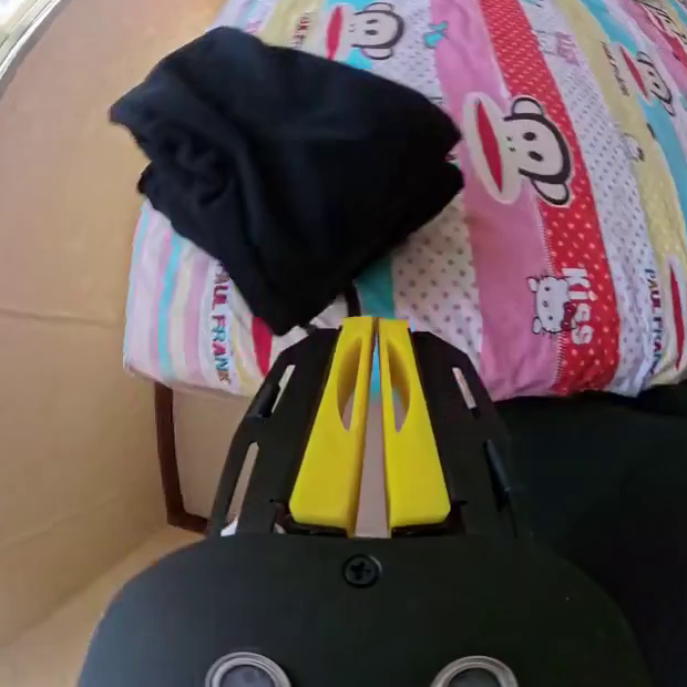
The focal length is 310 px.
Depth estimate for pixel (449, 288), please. 37.7 cm.
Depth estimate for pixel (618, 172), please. 32.9 cm.
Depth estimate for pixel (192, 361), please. 44.5 cm.
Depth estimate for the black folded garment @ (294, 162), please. 20.7 cm.
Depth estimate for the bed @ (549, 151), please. 35.2 cm.
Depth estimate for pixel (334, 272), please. 27.1 cm.
